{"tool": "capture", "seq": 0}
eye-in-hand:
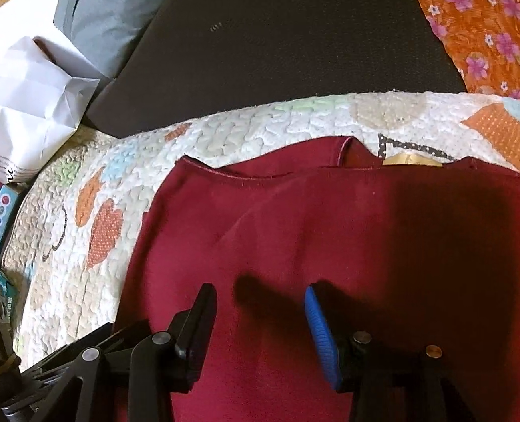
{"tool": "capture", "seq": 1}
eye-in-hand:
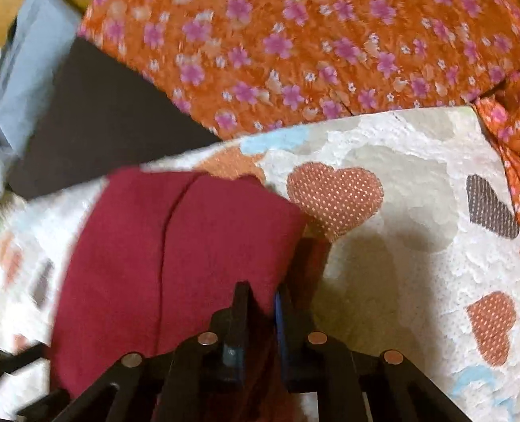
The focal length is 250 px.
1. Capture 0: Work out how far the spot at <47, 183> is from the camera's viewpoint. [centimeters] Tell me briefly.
The spot at <47, 183> sits about 41.4 centimeters away.
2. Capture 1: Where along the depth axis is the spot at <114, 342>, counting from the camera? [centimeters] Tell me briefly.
It's roughly 11.5 centimeters from the lens.
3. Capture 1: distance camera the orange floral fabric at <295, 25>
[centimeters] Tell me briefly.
I'd estimate 21.8 centimeters.
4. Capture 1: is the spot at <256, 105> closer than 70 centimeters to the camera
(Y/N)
Y
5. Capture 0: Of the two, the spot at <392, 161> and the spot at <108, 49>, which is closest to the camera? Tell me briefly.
The spot at <392, 161> is the nearer one.
